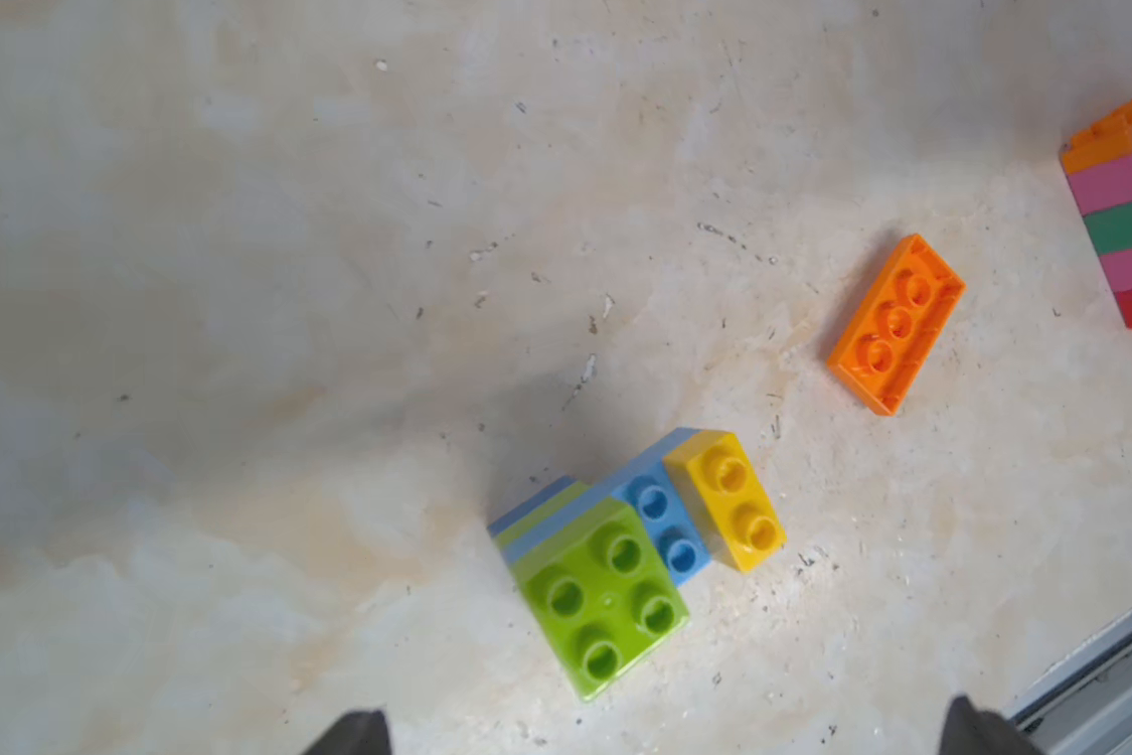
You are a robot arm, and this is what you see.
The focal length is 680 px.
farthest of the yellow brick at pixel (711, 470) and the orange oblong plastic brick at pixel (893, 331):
orange oblong plastic brick
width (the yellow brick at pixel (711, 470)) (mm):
18
